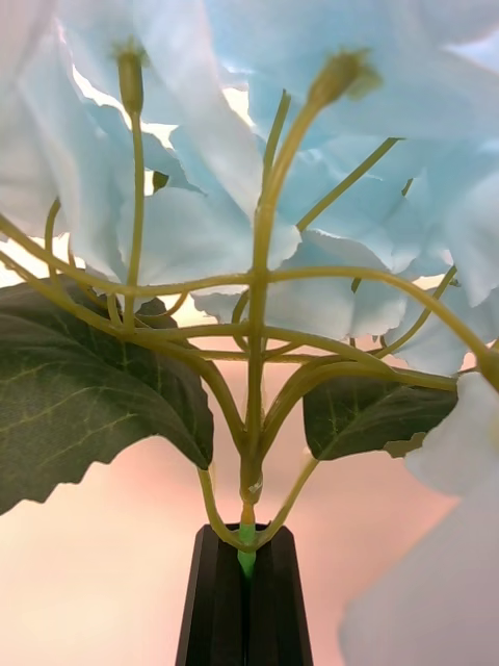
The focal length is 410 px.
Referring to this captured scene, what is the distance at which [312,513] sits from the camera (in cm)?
23.2

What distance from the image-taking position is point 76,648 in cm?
23.4

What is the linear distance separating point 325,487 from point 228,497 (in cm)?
5.6

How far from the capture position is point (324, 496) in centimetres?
23.2

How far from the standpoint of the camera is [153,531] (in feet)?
0.759

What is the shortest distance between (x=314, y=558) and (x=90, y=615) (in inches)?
5.25

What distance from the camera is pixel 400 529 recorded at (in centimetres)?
23.2

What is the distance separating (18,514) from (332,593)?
18.7 centimetres

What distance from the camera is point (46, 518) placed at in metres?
0.232

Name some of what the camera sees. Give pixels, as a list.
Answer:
- pale blue flower [312, 156]

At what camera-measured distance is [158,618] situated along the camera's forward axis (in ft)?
0.763

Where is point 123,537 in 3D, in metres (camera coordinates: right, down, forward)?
(-0.071, 0.117, 0.232)

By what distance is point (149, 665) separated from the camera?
9.18 inches

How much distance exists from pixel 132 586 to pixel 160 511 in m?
0.047

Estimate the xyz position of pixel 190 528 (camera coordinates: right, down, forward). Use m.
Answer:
(-0.032, 0.111, 0.231)
